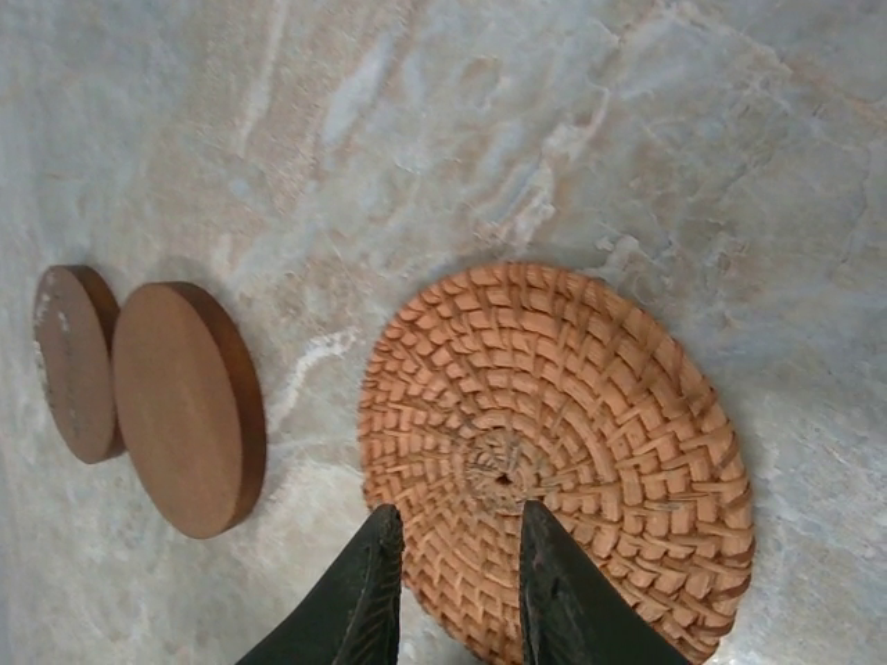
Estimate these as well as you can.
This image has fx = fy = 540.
Horizontally speaking, is the round wooden coaster at [186, 384] right of the tool tip?
(A) No
(B) Yes
Answer: A
distance left right from fingers to the woven coaster at [519, 384]?
Answer: 14 mm right
How far past the fingertips, in the pointing direction, is the woven coaster at [519, 384]?
(A) 79 mm
(B) 41 mm
(C) 151 mm
(D) 21 mm
Answer: B
What is the depth gap between the gripper fingertips and the round wooden coaster at [186, 384], along the approach direction only?
(A) 174 mm
(B) 48 mm
(C) 74 mm
(D) 113 mm
Answer: D
